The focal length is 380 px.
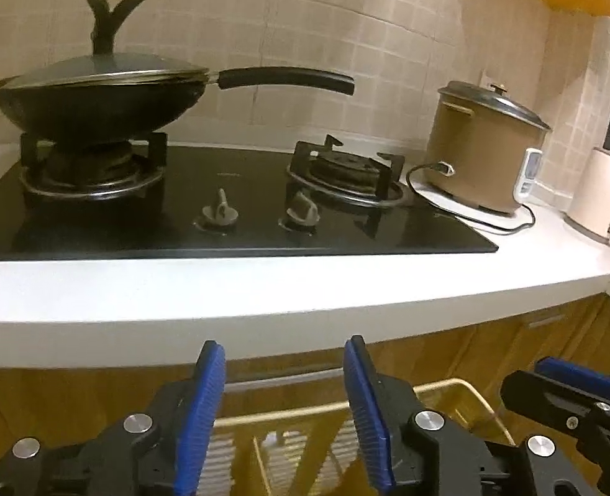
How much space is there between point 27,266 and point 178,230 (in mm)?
164

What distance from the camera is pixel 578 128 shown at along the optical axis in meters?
0.986

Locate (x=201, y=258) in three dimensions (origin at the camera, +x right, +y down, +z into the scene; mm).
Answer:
(-101, 10, 363)

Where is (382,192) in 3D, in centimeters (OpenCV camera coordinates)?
(12.7, -8.9, 60.7)

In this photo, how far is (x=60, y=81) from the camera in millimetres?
310

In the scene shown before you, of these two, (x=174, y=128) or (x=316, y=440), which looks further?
(x=174, y=128)

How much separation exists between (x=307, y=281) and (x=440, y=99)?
62.1 centimetres

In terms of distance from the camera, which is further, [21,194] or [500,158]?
[500,158]

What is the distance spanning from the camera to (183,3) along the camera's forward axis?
63.5 cm

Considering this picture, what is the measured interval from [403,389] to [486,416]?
0.491 feet

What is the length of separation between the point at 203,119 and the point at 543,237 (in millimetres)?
770

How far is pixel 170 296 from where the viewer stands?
296 millimetres

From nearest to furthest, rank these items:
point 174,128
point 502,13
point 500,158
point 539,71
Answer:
point 500,158
point 174,128
point 502,13
point 539,71

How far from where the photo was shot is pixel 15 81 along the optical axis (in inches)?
12.80

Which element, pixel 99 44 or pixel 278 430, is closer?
pixel 278 430

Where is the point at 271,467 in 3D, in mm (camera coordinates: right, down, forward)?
(-19, 130, 200)

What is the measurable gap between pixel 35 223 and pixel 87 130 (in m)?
0.127

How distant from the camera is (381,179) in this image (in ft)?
1.985

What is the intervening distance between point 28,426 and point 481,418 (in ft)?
1.361

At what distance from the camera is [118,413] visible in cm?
31.9

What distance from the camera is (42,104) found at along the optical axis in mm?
322

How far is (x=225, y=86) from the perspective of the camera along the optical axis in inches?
17.83

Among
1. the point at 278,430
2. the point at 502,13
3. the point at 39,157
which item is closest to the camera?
the point at 278,430
